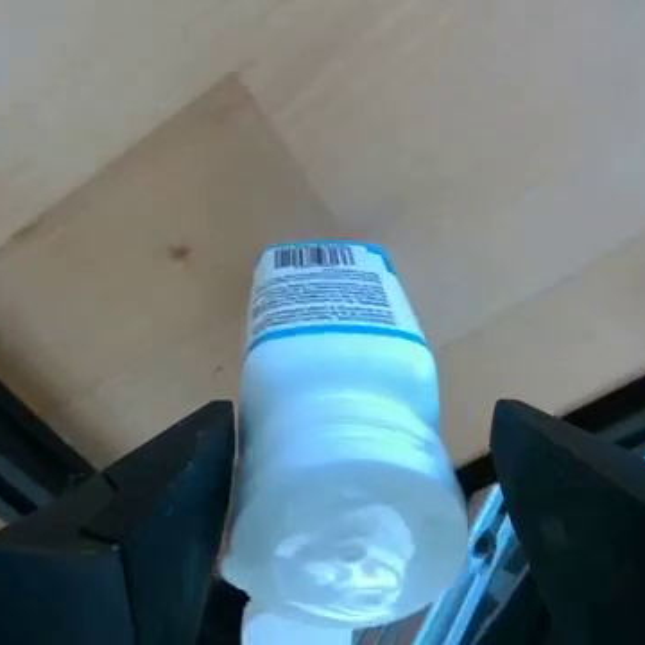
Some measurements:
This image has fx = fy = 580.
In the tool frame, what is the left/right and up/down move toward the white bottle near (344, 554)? 0.3 cm left / 0.9 cm down.
